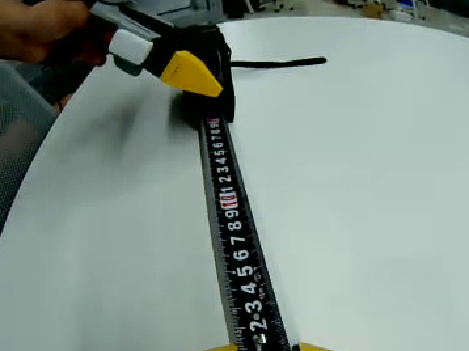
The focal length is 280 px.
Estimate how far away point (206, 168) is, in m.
0.199
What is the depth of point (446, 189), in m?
0.194
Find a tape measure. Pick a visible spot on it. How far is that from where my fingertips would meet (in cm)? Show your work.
Where the fingertips would meet: at (278, 336), depth ~ 12.5 cm
Tape measure: at (253, 311), depth ~ 12.1 cm
Forward = object depth - fingertip depth = 12.1 - 12.5 = -0.4 cm
Right of the fingertips ~ -1.2 cm
Down from the fingertips ~ -1.5 cm
Total distance = sqrt(forward**2 + right**2 + down**2) = sqrt((-0.4)**2 + (-1.2)**2 + (-1.5)**2) = 2.0 cm
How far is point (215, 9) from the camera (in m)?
0.840
